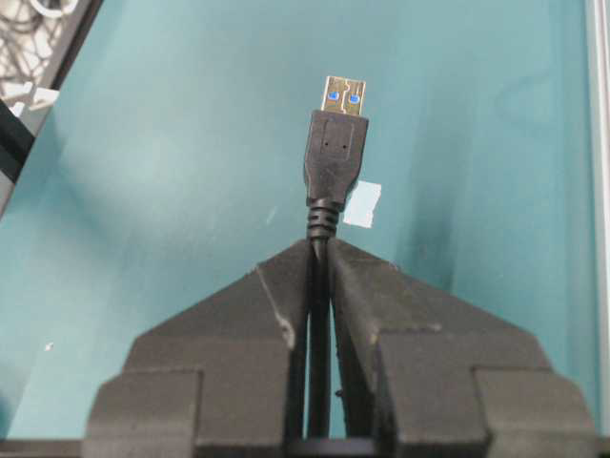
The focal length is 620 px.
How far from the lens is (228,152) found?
22.8cm

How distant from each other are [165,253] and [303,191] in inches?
2.08

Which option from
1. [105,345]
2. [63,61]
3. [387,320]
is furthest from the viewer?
[63,61]

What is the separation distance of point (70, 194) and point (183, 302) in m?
0.060

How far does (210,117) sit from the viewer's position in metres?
0.233

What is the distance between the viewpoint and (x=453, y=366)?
7.4 centimetres

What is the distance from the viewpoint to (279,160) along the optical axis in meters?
0.225

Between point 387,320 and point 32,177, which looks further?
point 32,177

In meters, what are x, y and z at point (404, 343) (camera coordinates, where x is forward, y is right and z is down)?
(0.078, 0.013, 0.013)

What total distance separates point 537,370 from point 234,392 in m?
0.035

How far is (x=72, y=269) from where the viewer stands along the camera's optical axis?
0.698 feet

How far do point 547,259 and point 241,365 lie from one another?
162 mm

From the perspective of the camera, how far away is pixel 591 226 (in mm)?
210

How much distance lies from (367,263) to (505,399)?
0.184ft

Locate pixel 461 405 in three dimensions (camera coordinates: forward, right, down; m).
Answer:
(0.068, 0.018, 0.019)

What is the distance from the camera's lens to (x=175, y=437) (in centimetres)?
6.4

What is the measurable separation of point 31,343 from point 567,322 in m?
0.174

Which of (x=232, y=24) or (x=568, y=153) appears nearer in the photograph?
(x=568, y=153)

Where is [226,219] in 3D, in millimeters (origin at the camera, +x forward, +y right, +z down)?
(218, -26, -6)

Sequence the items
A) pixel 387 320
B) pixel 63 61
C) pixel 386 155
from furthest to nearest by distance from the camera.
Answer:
pixel 63 61 > pixel 386 155 > pixel 387 320

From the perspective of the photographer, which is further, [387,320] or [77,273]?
[77,273]

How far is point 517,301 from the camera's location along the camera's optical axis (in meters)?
0.203

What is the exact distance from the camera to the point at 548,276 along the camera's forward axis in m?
0.205
